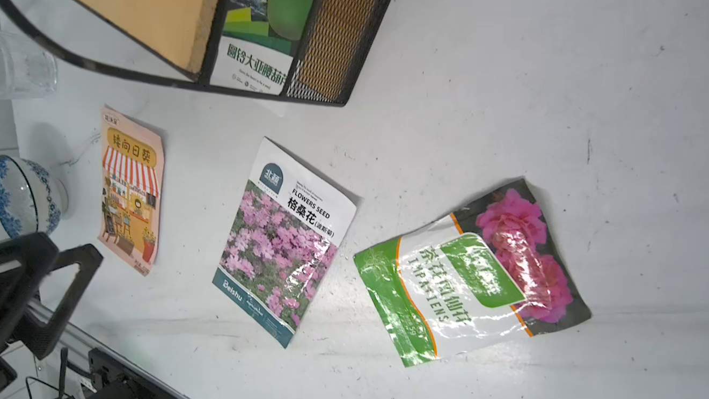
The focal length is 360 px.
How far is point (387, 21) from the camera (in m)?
0.269
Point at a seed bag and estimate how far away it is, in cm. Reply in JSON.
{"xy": [469, 283], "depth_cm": 27.9}
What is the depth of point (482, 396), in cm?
29.7
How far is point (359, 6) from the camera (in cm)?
23.5
